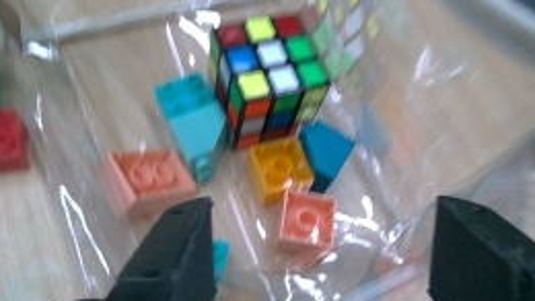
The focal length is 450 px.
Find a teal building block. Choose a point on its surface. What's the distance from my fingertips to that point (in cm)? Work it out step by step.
Where the fingertips would meet: pixel (321, 224), depth ≈ 11.2 cm
Teal building block: pixel (326, 145), depth ≈ 27.6 cm
Ahead = object depth - fingertip depth = 27.6 - 11.2 = 16.4 cm
Right of the fingertips ≈ 1.6 cm
Down from the fingertips ≈ -3.9 cm
Straight-line distance = √(ahead² + right² + down²) = √(16.4² + 1.6² + (-3.9)²) = 16.9 cm
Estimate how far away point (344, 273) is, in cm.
27.9
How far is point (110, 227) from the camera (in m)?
0.259
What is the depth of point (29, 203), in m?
0.254
